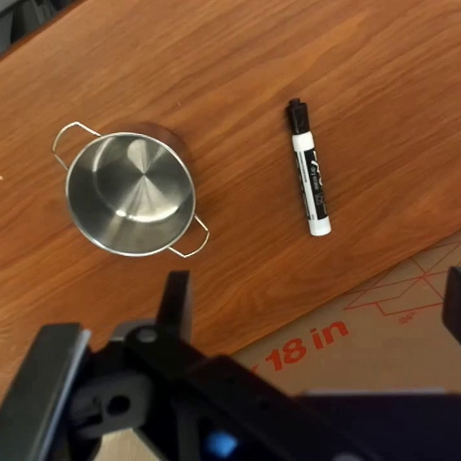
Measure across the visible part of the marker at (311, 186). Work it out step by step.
Actual span ≈ 12.4 cm
Edges: (294, 98), (321, 235)
Apparent span = sqrt((321 - 294)^2 + (235 - 98)^2) = 140 px
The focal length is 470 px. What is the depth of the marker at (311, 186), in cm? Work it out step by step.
Depth = focal length * actual span / apparent span = 470 * 12.4 / 140 = 41.6 cm
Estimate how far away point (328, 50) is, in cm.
38.7
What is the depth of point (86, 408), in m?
0.100
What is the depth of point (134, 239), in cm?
39.1
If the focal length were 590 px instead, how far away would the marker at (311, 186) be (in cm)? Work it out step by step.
Depth = focal length * actual span / apparent span = 590 * 12.4 / 140 = 52.3 cm
